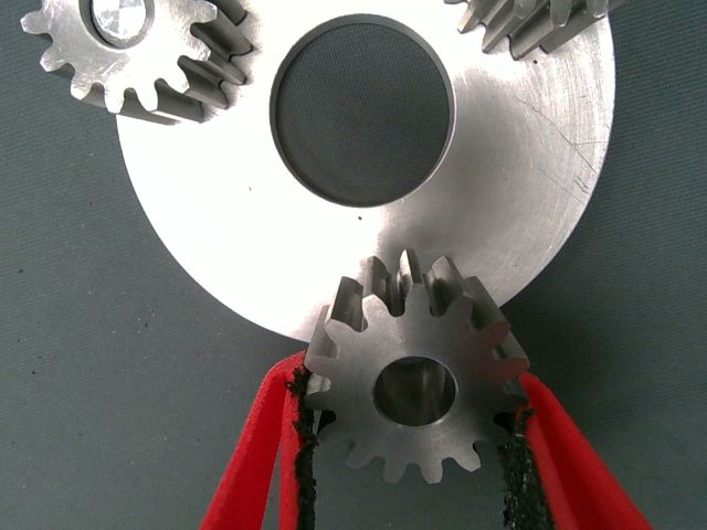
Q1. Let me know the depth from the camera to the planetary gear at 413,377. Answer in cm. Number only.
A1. 9

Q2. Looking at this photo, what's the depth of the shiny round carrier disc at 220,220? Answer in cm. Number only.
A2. 12

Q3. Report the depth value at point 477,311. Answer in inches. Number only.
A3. 3

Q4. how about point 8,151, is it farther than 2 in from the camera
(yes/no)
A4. yes

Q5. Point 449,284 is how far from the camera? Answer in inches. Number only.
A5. 3

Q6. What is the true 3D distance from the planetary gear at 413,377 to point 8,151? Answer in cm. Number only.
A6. 13

